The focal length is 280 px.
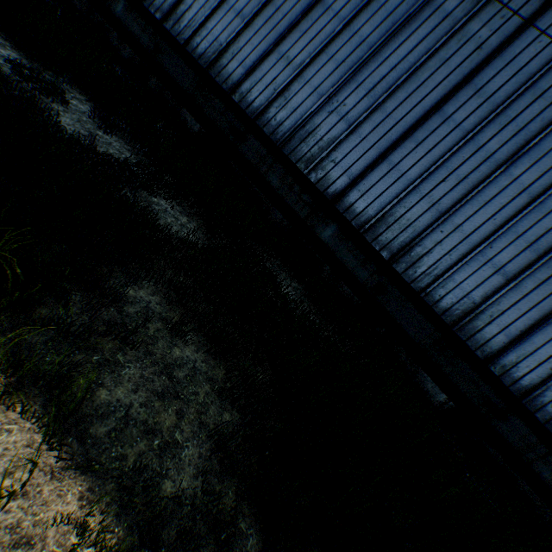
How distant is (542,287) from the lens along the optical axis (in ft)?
27.9

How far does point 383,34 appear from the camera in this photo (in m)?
9.48

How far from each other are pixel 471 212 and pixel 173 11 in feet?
44.5

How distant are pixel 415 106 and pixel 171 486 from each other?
11.6 m

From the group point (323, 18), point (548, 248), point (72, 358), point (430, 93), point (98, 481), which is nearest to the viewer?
point (98, 481)

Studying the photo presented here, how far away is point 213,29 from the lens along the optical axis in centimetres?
1067

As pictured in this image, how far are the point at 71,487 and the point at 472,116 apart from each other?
12405mm

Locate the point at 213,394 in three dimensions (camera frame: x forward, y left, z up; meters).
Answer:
(3.41, 0.77, -1.46)

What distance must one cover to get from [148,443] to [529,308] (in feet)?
35.7

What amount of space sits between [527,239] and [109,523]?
11576 mm

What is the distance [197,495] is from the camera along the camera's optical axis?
252cm

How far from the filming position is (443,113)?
358 inches

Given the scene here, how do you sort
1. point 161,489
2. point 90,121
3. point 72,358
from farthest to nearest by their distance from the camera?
point 90,121 → point 72,358 → point 161,489

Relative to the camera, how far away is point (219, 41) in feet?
34.8

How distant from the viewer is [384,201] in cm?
942

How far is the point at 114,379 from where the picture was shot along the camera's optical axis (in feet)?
8.84

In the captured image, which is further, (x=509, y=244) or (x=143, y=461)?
(x=509, y=244)

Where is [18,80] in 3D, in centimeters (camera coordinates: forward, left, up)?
(474, 442, 335)

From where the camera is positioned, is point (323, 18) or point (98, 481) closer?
point (98, 481)

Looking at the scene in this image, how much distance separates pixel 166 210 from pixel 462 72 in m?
10.4

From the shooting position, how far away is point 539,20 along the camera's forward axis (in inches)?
338

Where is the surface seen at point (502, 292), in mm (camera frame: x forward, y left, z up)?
(8617, -7069, -525)

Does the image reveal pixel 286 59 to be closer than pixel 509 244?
No
